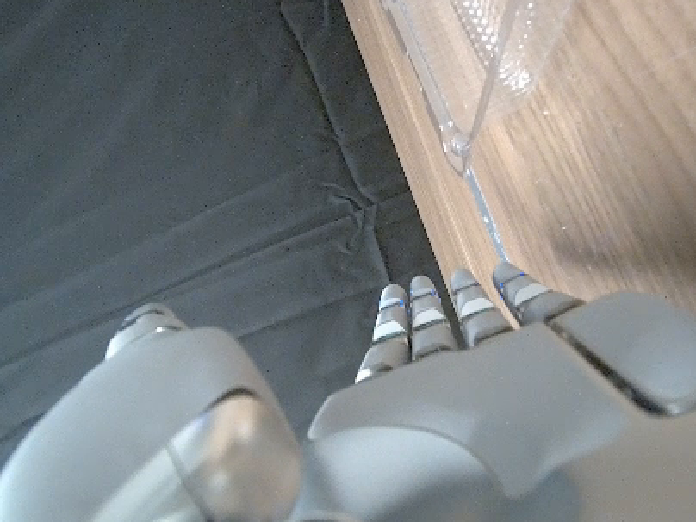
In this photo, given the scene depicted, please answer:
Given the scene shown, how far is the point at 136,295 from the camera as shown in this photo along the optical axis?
23.70 inches

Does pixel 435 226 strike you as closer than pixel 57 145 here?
Yes

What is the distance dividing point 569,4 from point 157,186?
2.096 feet

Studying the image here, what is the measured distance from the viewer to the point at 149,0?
2.410 ft

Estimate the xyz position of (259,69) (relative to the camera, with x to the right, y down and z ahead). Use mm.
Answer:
(-147, -298, 659)

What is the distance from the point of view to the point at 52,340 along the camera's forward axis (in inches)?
23.91

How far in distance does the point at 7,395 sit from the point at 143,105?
0.452 metres

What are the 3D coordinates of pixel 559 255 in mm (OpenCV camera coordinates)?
(111, -3, 192)

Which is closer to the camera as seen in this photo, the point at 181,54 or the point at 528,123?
the point at 528,123

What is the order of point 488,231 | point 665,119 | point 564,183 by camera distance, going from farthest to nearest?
point 488,231 → point 564,183 → point 665,119

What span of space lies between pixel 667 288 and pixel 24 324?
2.549ft

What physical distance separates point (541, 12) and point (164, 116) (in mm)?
669

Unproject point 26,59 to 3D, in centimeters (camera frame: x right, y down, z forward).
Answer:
(-58.4, -34.0, 74.8)

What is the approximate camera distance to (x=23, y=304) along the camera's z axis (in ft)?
2.064

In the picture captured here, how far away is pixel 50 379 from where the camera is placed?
593 mm

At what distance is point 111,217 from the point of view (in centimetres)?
63.9

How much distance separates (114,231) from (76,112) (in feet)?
0.751

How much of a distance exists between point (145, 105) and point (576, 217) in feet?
2.349

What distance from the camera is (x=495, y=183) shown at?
244 mm

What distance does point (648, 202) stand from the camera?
122 mm

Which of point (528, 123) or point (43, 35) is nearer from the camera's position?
point (528, 123)

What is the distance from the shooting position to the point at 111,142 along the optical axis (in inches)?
26.52

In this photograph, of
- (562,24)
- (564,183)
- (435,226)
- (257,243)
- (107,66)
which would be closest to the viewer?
(562,24)
